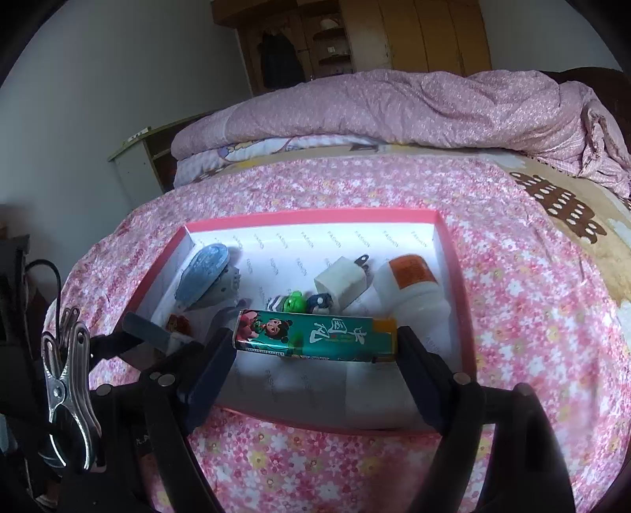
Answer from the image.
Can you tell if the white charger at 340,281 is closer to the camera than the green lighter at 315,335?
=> Nope.
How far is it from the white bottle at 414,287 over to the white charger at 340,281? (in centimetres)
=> approx 5.4 cm
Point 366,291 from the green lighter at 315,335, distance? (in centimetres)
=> ~9.3 cm
